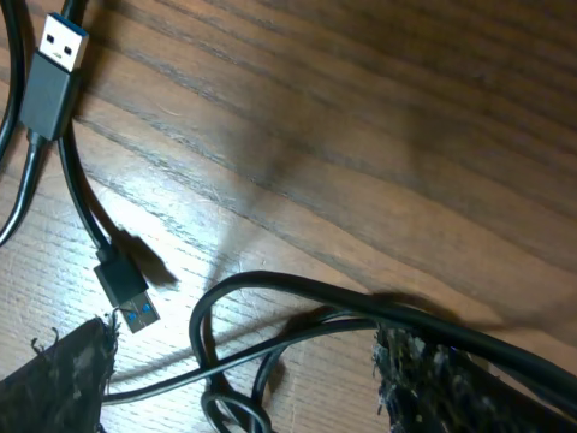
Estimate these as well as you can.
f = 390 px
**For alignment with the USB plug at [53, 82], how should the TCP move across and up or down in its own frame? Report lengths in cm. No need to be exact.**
Left: 6 centimeters, up: 6 centimeters

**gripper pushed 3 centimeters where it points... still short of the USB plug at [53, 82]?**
Yes

